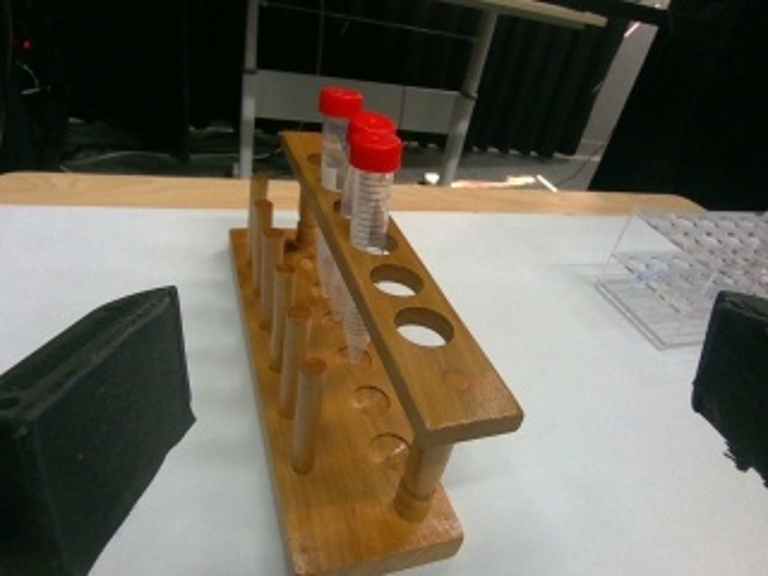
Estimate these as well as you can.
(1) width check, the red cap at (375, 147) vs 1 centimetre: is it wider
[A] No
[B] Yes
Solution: [B] Yes
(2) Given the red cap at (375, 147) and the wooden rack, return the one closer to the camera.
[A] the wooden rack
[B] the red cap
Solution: [B] the red cap
